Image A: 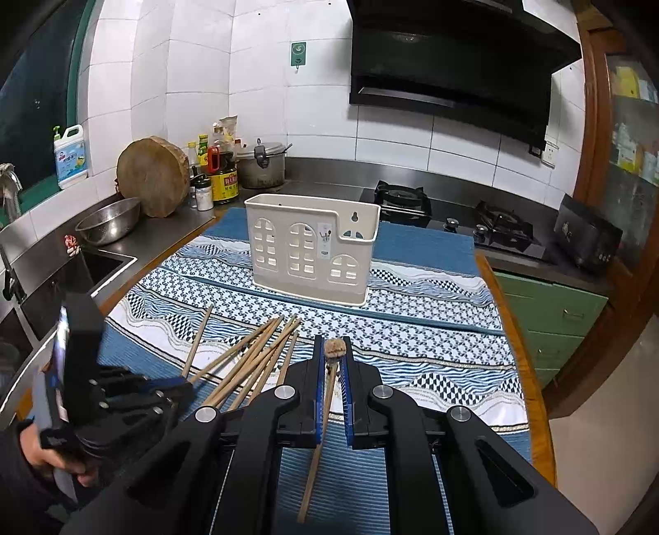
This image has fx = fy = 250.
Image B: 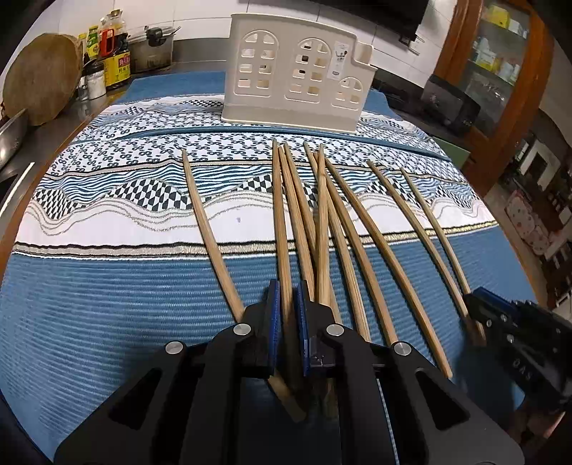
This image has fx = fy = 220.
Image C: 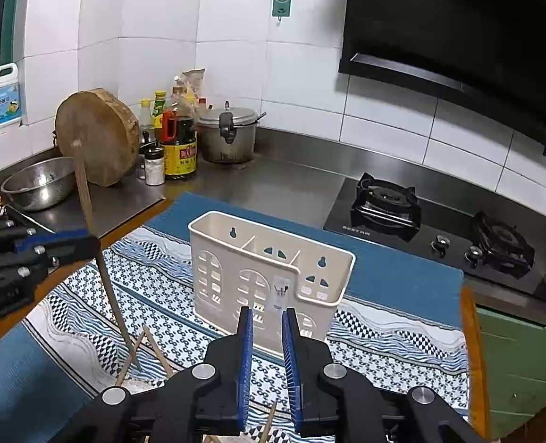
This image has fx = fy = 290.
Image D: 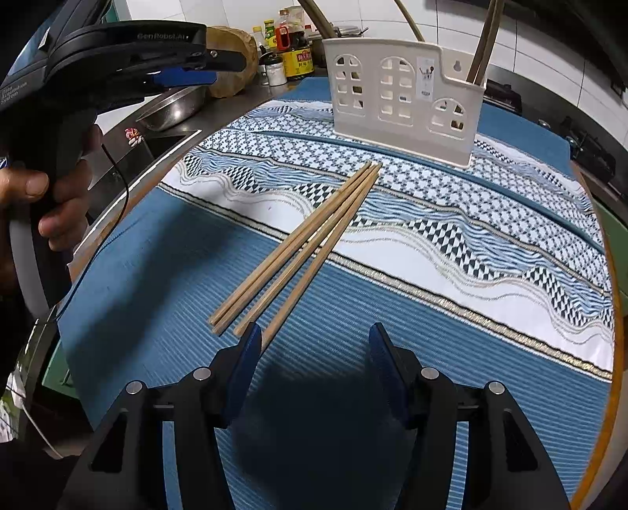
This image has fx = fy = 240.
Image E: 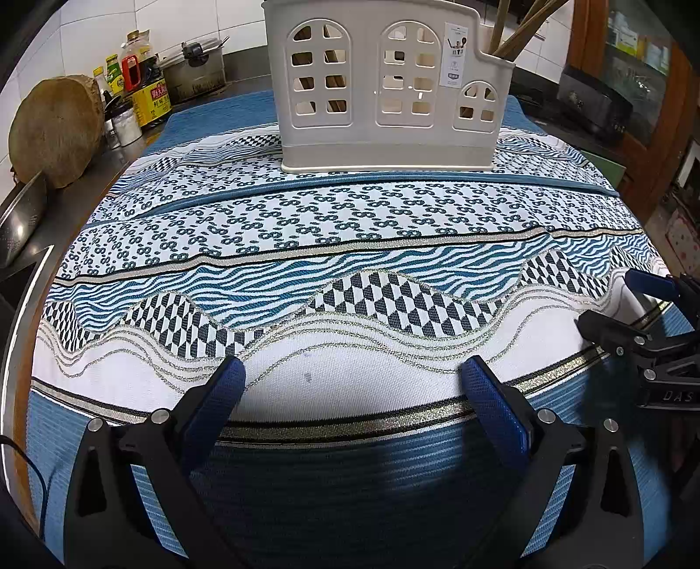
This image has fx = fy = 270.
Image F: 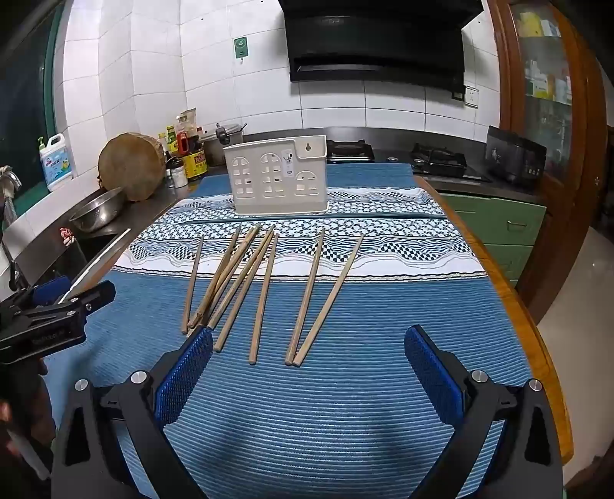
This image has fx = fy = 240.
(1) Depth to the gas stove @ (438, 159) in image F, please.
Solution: About 33 inches.
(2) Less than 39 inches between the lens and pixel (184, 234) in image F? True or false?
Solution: True.
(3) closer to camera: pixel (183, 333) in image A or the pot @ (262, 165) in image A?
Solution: Pixel (183, 333) in image A.
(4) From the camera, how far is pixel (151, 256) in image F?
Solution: About 15 inches.
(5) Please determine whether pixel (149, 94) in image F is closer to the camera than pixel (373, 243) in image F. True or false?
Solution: False.
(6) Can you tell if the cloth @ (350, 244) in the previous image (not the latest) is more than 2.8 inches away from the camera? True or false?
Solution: True.
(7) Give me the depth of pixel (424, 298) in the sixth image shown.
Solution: About 10 inches.
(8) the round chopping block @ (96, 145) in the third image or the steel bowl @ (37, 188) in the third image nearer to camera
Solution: The steel bowl.
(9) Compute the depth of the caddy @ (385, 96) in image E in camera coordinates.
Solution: About 6 inches.
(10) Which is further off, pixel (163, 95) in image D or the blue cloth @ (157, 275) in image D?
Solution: Pixel (163, 95) in image D.
